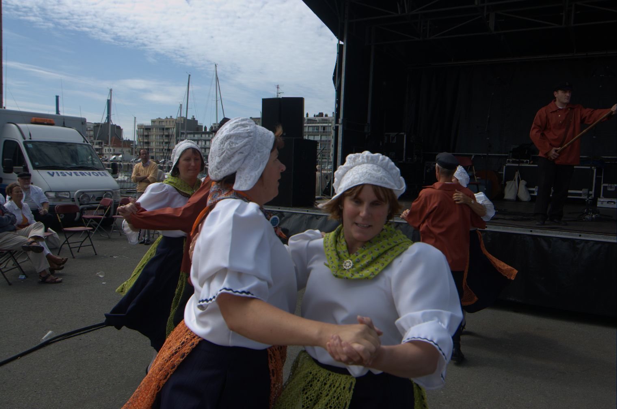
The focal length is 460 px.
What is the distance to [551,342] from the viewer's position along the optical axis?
445 centimetres

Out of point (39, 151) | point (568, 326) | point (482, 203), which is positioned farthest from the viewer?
point (39, 151)

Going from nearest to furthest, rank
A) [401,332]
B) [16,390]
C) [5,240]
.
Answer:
[401,332] → [16,390] → [5,240]

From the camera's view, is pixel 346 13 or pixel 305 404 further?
pixel 346 13

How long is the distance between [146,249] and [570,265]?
653 cm

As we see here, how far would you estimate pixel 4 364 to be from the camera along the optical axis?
3588 mm

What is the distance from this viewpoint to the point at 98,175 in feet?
34.1

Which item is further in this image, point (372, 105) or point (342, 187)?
point (372, 105)

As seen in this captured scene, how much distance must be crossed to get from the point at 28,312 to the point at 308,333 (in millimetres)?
4874

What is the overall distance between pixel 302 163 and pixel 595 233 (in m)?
4.20

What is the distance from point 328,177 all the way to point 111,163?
17.2ft

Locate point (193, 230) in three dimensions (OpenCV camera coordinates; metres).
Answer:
(-0.40, 0.09, 1.59)

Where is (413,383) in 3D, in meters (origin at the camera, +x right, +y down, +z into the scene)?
(0.34, 0.59, 1.51)

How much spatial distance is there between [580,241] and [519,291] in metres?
0.85

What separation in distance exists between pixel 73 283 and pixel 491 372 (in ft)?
16.7

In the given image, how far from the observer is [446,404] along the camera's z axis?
10.4ft

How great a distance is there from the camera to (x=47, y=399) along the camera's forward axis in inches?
122

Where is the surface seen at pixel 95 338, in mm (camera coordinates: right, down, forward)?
(-1952, 1224, 4227)

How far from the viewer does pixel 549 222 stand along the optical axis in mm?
6082

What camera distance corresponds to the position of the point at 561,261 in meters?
4.99

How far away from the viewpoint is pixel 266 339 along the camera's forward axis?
110 centimetres

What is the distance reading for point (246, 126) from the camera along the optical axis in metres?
1.49

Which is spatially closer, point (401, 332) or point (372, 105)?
point (401, 332)
